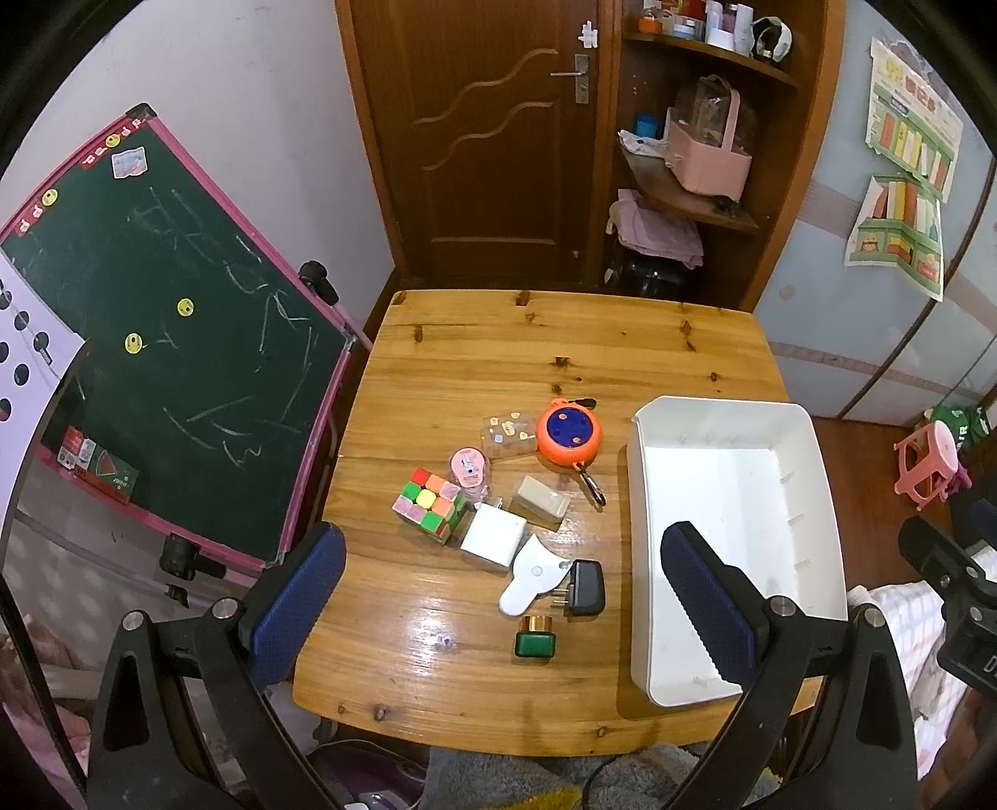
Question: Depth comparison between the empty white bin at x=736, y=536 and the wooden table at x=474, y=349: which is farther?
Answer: The wooden table

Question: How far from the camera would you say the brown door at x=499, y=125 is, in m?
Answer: 1.038 m

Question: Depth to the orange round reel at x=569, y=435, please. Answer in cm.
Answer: 42.4 cm

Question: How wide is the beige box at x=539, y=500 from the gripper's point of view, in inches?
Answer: 2.3 in

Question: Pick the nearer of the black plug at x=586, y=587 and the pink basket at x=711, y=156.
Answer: The black plug

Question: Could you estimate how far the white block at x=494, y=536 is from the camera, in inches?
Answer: 14.6 in

